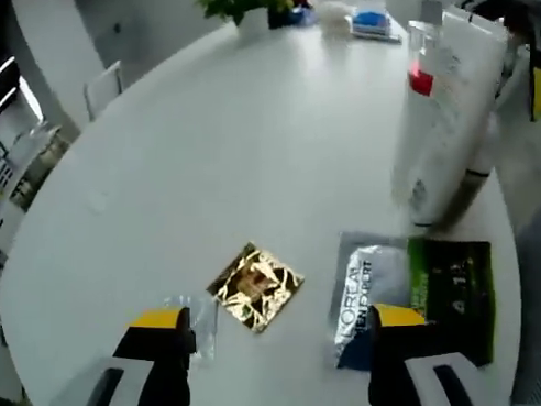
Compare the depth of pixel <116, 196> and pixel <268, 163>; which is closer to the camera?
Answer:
Pixel <268, 163>.
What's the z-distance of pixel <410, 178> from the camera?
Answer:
15.4 cm.
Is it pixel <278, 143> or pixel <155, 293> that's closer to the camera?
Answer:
Pixel <155, 293>.
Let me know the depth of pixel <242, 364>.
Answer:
15.4 cm.
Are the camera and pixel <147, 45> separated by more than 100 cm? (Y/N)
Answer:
Y.
